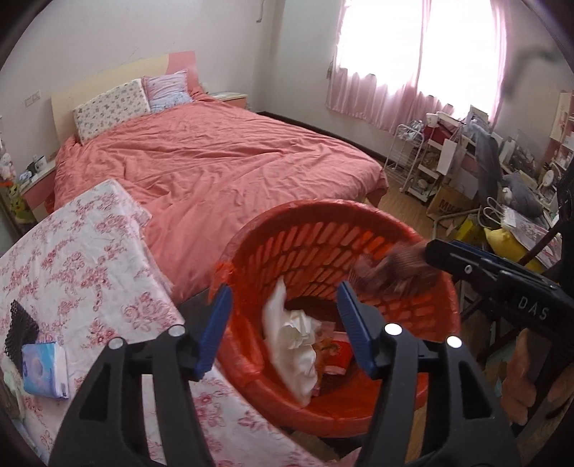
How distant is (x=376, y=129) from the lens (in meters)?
2.016

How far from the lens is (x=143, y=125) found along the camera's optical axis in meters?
1.215

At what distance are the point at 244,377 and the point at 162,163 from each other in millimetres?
966

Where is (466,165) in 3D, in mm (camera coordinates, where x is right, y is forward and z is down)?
(1414, 1229, -541)

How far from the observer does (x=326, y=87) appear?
2084 millimetres

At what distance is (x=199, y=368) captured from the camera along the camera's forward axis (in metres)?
0.063

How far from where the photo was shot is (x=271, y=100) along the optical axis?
8.610ft

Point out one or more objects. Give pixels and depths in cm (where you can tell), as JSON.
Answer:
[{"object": "red basket", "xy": [439, 308], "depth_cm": 21.3}, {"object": "crumpled white paper", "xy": [292, 345]}, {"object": "floral tabletop", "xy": [83, 259]}, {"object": "blue tissue pack", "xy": [45, 370]}]

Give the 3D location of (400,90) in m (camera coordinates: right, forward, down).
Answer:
(1.083, 1.549, -1.367)

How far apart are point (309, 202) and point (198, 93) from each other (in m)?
2.164

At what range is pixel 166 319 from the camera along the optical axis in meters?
0.153

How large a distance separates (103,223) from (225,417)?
0.265m

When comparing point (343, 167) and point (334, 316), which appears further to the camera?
point (343, 167)

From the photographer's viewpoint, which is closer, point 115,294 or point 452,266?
point 452,266

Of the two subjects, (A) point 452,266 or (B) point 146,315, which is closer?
(A) point 452,266

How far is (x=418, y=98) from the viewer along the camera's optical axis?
58.57 inches

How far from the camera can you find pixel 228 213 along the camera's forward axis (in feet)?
2.005

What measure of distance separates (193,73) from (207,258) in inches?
84.72
